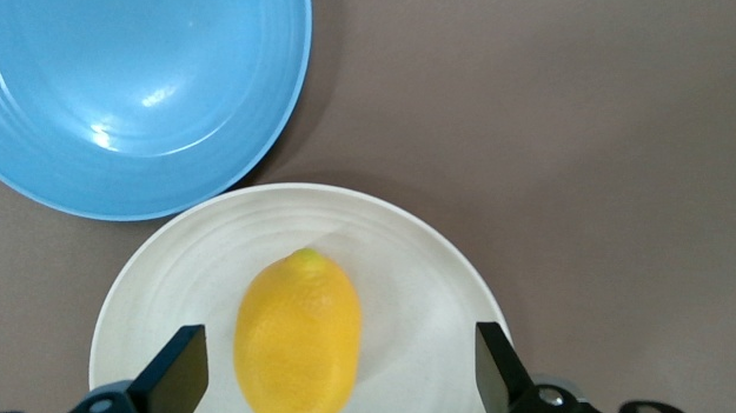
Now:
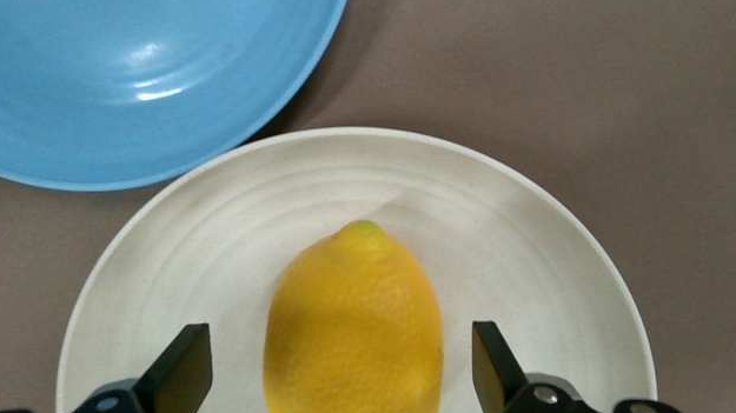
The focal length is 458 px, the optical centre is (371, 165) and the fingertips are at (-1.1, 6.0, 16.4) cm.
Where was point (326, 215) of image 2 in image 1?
[287, 240]
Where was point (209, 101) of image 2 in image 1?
[203, 157]
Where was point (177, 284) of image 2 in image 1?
[177, 287]
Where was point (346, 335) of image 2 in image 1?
[288, 331]
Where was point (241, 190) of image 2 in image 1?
[225, 220]
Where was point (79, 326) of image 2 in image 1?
[106, 316]
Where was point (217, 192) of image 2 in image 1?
[207, 222]
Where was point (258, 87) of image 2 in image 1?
[238, 149]
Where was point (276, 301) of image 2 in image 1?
[243, 304]
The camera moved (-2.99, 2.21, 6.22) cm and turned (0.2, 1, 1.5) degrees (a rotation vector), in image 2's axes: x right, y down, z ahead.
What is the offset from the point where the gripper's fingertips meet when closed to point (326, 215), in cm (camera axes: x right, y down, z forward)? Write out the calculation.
Match in image 1: (287, 240)
Lens distortion: small
With the camera's turn undone = (287, 240) rotated by (-0.2, -1, -1.5) degrees = (281, 244)
Shift in x = 281 − 326 = -45 px
Pixels from centre = 281 − 371 = -90 px
Depth = (focal length × move right − pixels from centre × move ahead) / shift = (458 × (-2.99) − (-90) × 6.22) / (-45) = (-1369.42 − (-559.8)) / (-45) = -809.62 / (-45) = 18.0 cm
Right of the camera = (x − centre x) × depth / focal length = (326 − 371) × 18.0 / 458 = -1.8 cm
Down from the camera = (y − centre y) × depth / focal length = (215 − 165) × 18.0 / 458 = 2.0 cm
Offset = (right, down, depth) − fingertips = (-1.8, 2.0, 18.0) − (-1.1, 6.0, 16.4) = (-0.7, -4.0, 1.6) cm
Would closing now pinch that exact spot? no
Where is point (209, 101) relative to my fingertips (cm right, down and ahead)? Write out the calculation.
Match in image 1: (203, 157)
Lens distortion: small
With the camera's turn undone = (203, 157) rotated by (-0.2, -1, -1.5) degrees = (194, 163)
Shift in y = 163 − 101 = 62 px
Pixels from centre = 163 − 165 = -2 px
Depth = (focal length × move down − pixels from centre × move ahead) / shift = (458 × 2.21 − (-2) × 6.22) / 62 = (1012.18 − (-12.44)) / 62 = 1024.62 / 62 = 16.5 cm
Right of the camera = (x − centre x) × depth / focal length = (209 − 371) × 16.5 / 458 = -5.8 cm
Down from the camera = (y − centre y) × depth / focal length = (101 − 165) × 16.5 / 458 = -2.3 cm
Offset = (right, down, depth) − fingertips = (-5.8, -2.3, 16.5) − (-1.1, 6.0, 16.4) = (-4.7, -8.3, 0.1) cm
Would closing now pinch that exact spot? no
